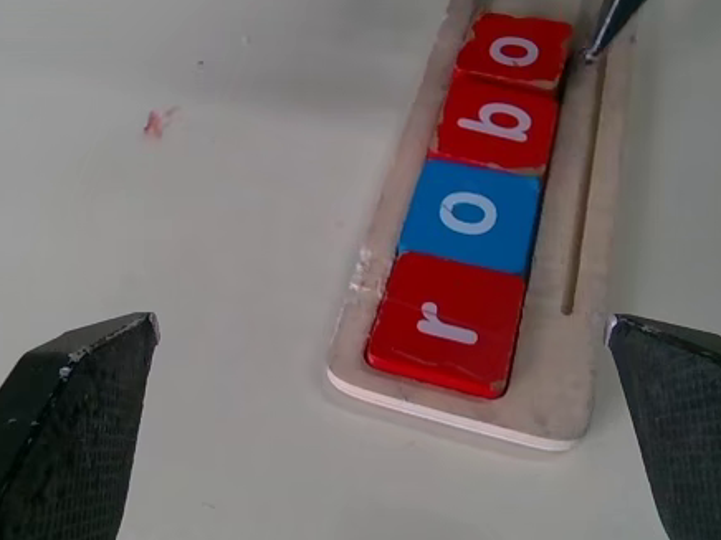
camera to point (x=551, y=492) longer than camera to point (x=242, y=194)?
No
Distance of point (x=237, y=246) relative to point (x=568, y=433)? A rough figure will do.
4 inches
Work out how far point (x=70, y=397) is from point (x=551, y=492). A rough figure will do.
4 inches
